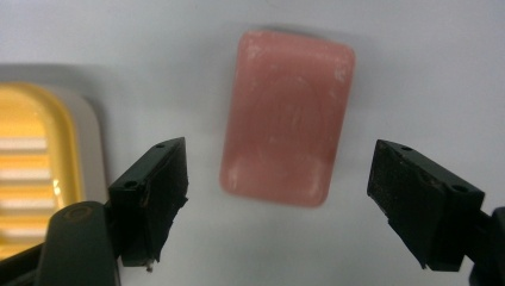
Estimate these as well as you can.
What's the span of the pink soap bar at pixel x=286, y=140 along its longest direction? I need it in inches.
Approximately 3.0 in.
For a 4 in opening, is the pink soap bar at pixel x=286, y=140 narrow enough? (yes/no)
yes
please estimate depth for the pink soap bar at pixel x=286, y=140
I need it in inches.
Depth: 4.6 in.
